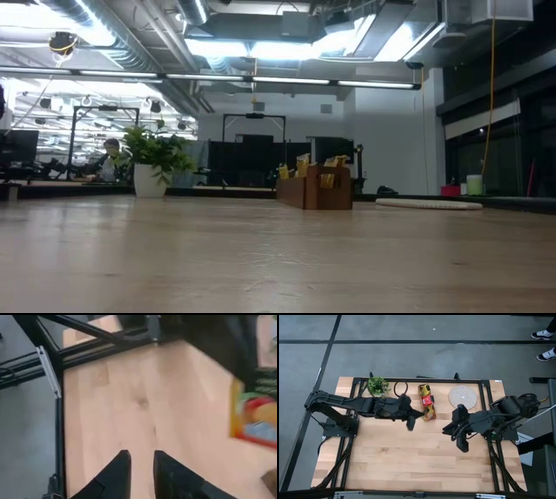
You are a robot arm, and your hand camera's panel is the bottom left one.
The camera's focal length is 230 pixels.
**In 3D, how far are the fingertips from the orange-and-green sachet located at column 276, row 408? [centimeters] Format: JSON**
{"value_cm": 14}

